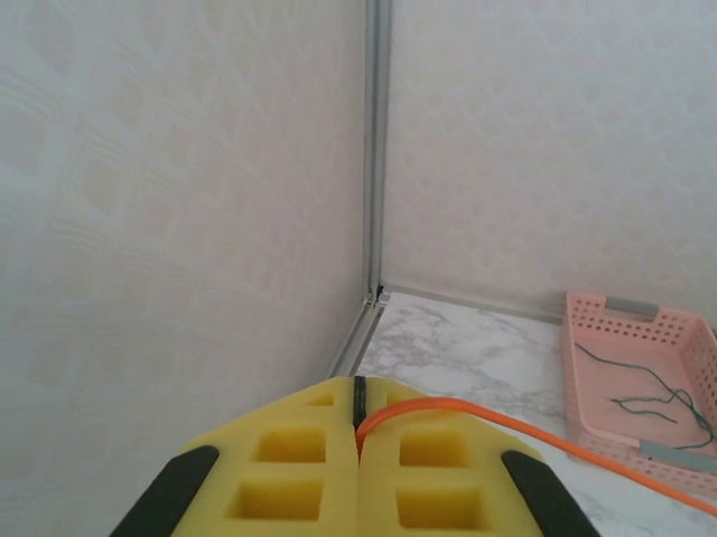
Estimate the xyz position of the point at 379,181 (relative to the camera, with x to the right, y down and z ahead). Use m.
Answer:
(0.041, -0.155, 0.792)

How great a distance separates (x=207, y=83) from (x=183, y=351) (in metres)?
0.209

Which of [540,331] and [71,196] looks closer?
[71,196]

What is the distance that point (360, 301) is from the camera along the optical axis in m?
0.890

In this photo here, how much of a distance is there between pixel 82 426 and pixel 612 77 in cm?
70.7

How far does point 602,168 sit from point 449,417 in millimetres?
709

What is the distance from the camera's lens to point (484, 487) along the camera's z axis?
5.7 cm

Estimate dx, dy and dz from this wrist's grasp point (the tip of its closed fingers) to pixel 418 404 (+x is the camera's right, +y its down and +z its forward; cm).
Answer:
(1.0, -0.5, -1.7)

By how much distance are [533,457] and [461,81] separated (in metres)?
0.690

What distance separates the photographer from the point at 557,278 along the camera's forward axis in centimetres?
78.8

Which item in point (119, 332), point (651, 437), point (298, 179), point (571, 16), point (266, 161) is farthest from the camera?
point (651, 437)

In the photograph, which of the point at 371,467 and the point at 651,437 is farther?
the point at 651,437

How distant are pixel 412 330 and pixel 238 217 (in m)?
0.478

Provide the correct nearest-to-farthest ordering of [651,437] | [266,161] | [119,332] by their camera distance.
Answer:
[119,332] < [266,161] < [651,437]

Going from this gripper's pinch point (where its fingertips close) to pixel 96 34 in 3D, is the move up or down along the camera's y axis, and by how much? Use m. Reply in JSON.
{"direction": "up", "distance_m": 0.150}

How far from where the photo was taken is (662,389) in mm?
675

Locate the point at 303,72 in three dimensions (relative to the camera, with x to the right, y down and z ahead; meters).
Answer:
(-0.057, -0.210, 0.468)

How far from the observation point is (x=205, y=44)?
0.996ft

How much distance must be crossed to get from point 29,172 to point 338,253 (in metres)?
0.539

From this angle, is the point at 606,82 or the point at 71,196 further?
the point at 606,82

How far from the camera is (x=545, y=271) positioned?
2.591 feet

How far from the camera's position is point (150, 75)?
0.855 feet

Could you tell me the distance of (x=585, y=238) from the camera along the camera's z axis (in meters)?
0.729

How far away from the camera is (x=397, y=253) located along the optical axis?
2.899 ft

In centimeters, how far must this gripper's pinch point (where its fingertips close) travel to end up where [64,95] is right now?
21.7

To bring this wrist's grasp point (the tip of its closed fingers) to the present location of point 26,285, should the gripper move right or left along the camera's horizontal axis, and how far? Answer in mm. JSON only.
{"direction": "left", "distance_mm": 164}

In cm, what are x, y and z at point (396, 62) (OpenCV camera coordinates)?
(6.2, -32.2, 68.2)
